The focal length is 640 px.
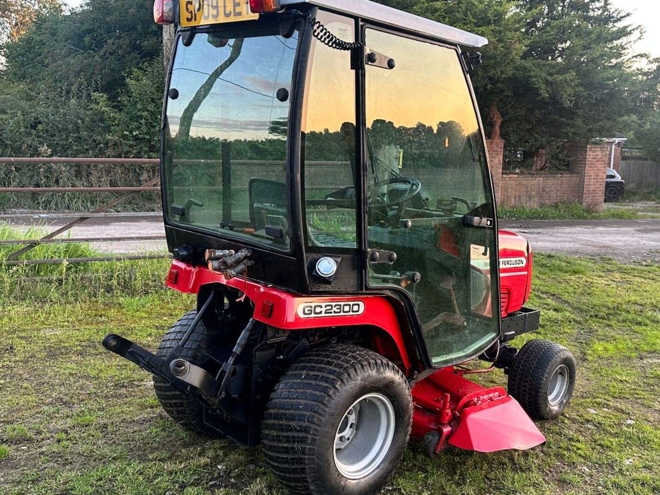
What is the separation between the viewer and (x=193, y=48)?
3.38 metres

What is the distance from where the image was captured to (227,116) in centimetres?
315

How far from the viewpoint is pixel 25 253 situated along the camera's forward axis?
7125 millimetres

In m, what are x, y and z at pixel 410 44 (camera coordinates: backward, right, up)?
(-3.13, 0.40, 0.99)

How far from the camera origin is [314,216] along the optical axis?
2749 mm

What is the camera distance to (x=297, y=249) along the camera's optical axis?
271 centimetres

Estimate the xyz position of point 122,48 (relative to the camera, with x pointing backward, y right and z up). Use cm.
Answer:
(-1848, -575, 553)

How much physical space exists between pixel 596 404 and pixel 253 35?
3325mm

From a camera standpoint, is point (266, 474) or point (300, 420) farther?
point (266, 474)

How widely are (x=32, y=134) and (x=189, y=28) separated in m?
14.0

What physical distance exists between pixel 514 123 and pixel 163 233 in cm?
1003

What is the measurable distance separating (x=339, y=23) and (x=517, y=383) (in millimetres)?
2488

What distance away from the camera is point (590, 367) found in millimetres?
5142

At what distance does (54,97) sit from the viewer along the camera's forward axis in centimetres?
1744

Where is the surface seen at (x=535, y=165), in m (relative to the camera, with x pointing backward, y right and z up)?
(-17.25, 5.63, 2.24)

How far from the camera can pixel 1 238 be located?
716 centimetres

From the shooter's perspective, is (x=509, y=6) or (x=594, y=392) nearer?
(x=594, y=392)

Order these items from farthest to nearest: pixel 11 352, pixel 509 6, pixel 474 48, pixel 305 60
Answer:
pixel 509 6 → pixel 11 352 → pixel 474 48 → pixel 305 60

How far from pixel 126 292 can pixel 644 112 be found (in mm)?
14702

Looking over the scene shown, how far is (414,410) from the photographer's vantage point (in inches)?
137

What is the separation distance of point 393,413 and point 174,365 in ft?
3.44

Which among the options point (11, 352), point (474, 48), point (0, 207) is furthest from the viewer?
point (0, 207)
